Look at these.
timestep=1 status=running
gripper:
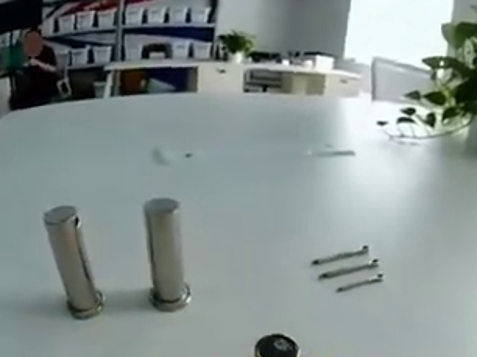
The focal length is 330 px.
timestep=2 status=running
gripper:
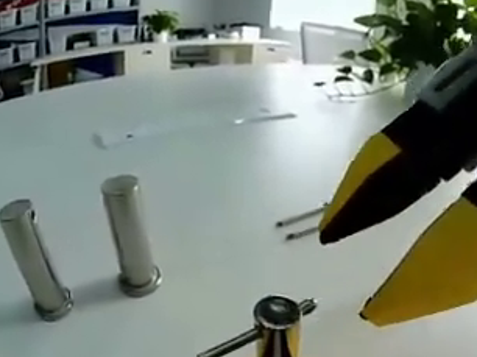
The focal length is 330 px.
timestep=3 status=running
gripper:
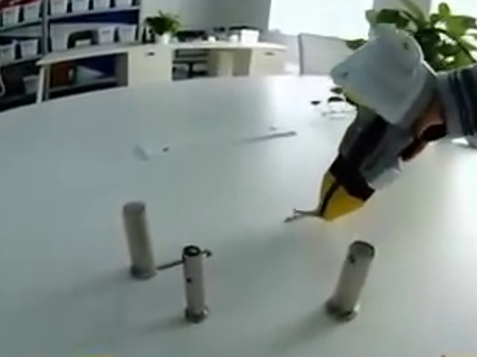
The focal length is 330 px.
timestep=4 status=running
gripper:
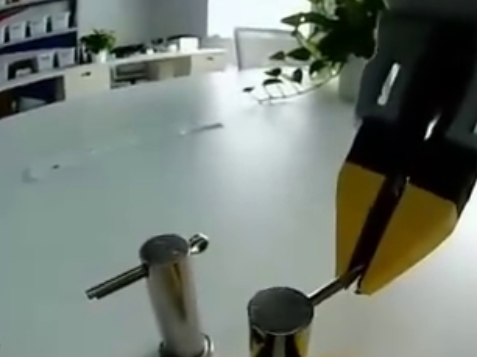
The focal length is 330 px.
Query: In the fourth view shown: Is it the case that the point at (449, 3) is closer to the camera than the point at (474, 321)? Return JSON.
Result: {"estimate": true}
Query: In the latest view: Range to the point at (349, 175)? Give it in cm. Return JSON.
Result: {"estimate_cm": 12.7}
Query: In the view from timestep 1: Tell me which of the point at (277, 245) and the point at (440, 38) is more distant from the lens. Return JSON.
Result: {"estimate": "point at (440, 38)"}
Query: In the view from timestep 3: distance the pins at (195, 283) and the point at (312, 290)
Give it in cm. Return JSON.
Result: {"estimate_cm": 10.6}
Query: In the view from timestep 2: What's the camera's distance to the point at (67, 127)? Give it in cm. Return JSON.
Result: {"estimate_cm": 46.7}
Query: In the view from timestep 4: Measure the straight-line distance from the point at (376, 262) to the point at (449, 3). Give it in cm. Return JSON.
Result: {"estimate_cm": 11.4}
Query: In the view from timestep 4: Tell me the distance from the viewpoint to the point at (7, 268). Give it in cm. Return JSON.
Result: {"estimate_cm": 19.7}
